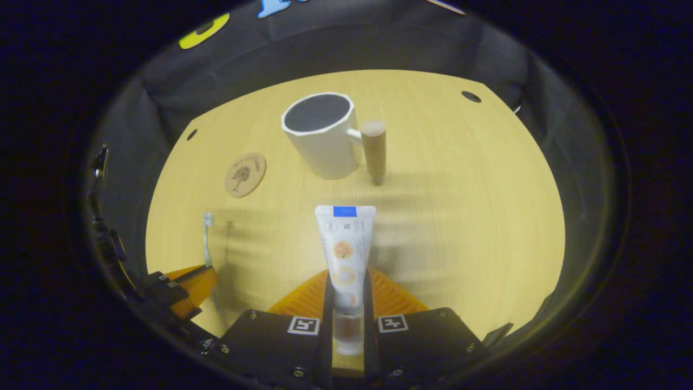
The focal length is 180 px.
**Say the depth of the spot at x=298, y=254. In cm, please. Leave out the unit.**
20.4

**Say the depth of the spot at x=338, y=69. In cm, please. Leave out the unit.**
36.3

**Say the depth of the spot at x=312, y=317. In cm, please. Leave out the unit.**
7.2

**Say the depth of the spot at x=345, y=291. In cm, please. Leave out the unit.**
11.4

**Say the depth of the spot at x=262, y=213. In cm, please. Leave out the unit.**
23.3

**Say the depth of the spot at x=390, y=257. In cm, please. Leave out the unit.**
18.6

